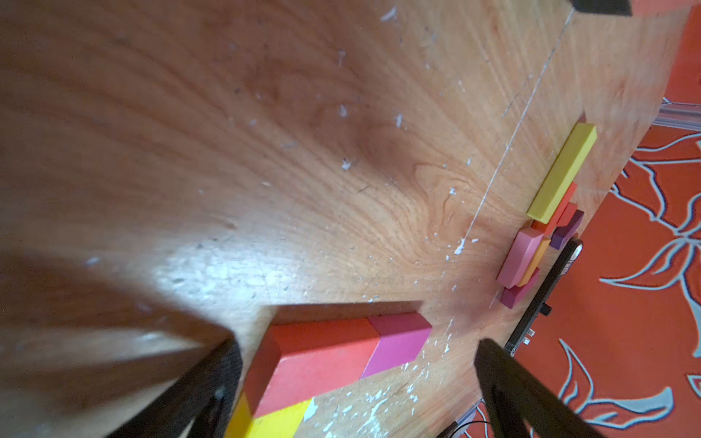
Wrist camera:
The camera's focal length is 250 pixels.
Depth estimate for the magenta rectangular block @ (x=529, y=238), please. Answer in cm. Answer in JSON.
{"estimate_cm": 24.4}
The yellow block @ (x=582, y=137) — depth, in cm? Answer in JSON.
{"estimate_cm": 22.1}
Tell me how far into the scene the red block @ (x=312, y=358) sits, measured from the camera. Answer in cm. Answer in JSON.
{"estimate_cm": 10.3}
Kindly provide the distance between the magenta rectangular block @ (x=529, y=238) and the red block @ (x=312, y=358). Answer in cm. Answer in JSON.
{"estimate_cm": 24.1}
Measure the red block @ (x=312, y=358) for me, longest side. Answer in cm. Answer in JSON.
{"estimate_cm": 6.4}
